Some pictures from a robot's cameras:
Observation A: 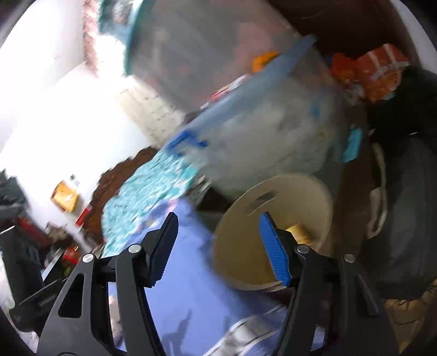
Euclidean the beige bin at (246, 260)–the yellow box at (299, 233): 5.2 inches
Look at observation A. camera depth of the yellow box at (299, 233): 12.8 inches
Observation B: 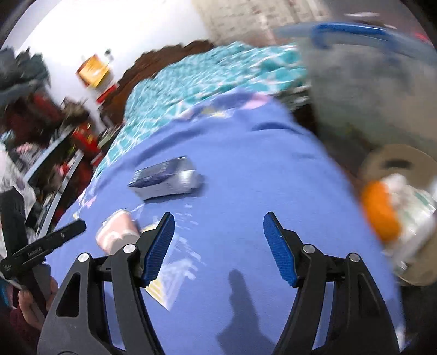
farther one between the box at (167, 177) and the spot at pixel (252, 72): the spot at pixel (252, 72)
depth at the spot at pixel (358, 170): 12.7 inches
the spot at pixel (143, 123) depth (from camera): 36.3 inches
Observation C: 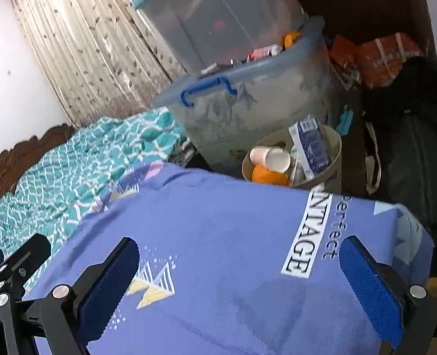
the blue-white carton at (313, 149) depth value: 16.3 inches
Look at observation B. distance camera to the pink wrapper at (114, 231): 8.0 inches
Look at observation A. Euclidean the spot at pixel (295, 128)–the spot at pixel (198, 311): 12.3 inches
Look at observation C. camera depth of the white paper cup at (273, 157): 18.6 inches
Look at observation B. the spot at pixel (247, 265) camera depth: 5.7 inches
